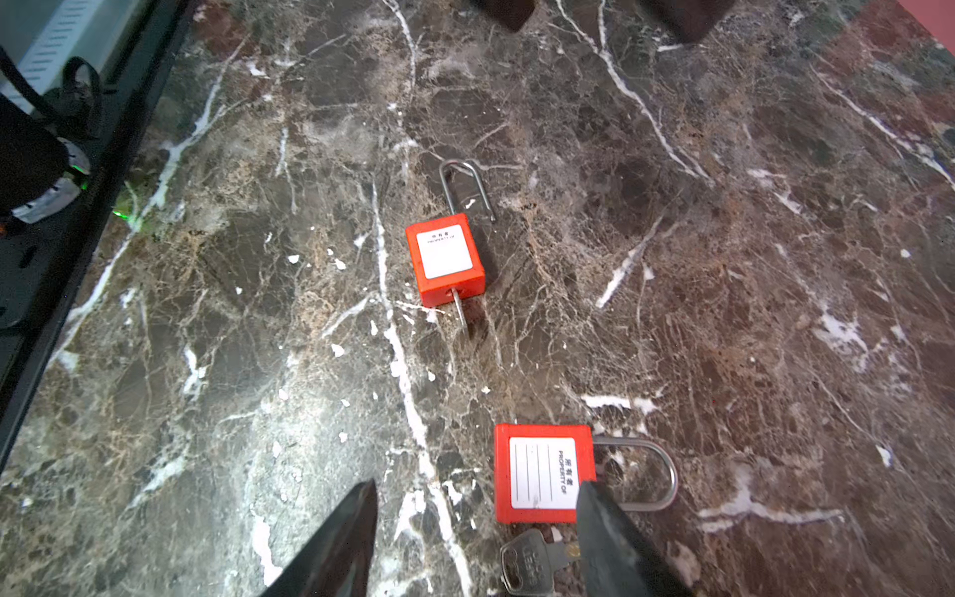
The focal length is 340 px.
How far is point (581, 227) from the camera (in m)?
0.230
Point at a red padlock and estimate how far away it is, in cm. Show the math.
Position in the image: (445, 259)
Opposite edges: (406, 234), (475, 245)
Size in the image = √((475 − 406)² + (245 − 234)²) = 70 px
Actual size ≈ 4.3 cm
Depth = focal length × actual size ÷ size in the image = 340 × 4.3 ÷ 70 = 20.9 cm
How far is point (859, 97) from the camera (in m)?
0.282
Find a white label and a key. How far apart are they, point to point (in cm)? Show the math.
White label: pixel (545, 481), depth ≈ 15.0 cm
Key: pixel (532, 558), depth ≈ 15.6 cm
Gap across the image ≈ 3.6 cm
Depth gap = 15.6 − 15.0 = 0.6 cm
Distance = √(gap across the image² + depth gap²) = √(3.6² + 0.6²) = 3.6 cm
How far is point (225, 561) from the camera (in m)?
0.155
